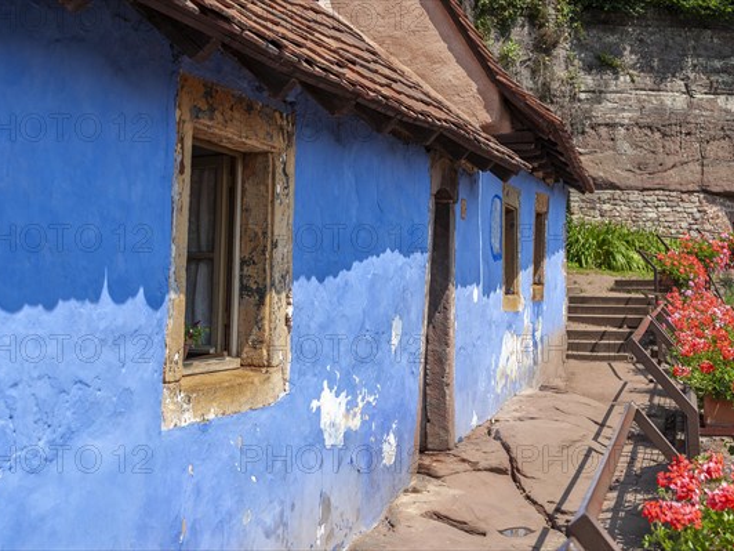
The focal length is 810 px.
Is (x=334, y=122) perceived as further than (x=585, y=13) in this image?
No

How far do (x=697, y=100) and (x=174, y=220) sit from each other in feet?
68.6

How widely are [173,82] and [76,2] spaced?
2.76 ft

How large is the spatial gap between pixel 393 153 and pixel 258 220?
2.01m

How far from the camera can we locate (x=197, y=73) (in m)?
3.74

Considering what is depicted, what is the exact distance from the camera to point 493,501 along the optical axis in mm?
6307

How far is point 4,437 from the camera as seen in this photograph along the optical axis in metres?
2.75

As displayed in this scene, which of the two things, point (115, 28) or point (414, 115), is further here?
point (414, 115)

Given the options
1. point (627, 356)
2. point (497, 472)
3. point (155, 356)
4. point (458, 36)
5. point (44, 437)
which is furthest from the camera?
point (627, 356)

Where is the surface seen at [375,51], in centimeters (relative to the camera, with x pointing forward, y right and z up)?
(728, 8, 200)

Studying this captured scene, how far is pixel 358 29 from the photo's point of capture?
8205 mm

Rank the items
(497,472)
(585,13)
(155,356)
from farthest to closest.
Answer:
(585,13)
(497,472)
(155,356)

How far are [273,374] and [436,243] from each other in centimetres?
359

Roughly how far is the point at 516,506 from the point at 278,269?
119 inches

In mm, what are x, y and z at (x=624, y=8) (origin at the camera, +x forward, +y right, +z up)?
(21681, 6874, 7114)

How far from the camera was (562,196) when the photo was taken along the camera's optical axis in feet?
44.2

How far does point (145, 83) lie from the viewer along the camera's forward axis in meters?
3.42

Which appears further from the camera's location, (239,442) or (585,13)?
(585,13)

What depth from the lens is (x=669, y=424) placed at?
26.8ft

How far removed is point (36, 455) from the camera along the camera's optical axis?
2873mm

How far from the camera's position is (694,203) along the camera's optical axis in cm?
2137

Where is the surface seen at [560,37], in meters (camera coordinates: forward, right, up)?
(20.90, 4.99, 6.11)

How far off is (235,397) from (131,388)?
2.57 ft
